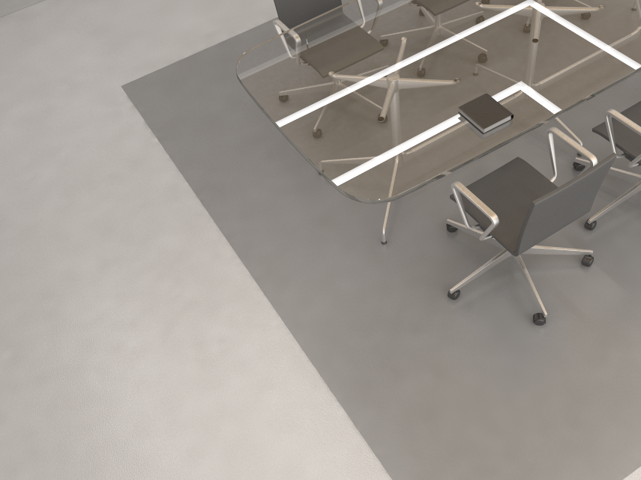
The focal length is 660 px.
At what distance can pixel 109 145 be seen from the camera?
4275 mm

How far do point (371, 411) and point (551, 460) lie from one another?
76cm

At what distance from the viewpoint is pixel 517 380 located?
2874mm

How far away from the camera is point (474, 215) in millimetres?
2950

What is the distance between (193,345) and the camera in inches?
127

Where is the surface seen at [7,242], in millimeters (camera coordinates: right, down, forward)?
(-1783, 18, 3840)

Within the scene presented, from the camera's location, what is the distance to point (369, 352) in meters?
3.07

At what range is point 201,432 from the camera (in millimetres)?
2932

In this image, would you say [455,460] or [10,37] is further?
[10,37]

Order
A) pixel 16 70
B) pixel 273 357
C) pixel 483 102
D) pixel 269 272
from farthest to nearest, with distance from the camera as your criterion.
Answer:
pixel 16 70, pixel 269 272, pixel 273 357, pixel 483 102

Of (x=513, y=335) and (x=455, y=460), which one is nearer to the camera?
(x=455, y=460)

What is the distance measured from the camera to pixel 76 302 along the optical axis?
3493mm

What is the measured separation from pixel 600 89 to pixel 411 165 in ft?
3.09

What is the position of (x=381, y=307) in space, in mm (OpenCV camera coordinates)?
(295, 328, 3214)

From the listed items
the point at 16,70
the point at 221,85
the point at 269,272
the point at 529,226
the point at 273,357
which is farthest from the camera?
the point at 16,70

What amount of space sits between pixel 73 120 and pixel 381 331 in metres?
2.67

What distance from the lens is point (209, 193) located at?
3872 mm

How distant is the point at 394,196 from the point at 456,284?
2.26 ft

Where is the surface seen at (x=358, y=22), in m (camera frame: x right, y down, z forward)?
(0.20, -1.14, 3.50)

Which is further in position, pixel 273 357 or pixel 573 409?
pixel 273 357

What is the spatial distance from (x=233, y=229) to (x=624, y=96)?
8.00ft

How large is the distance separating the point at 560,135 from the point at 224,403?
1913 mm

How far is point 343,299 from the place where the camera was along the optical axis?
10.7 ft
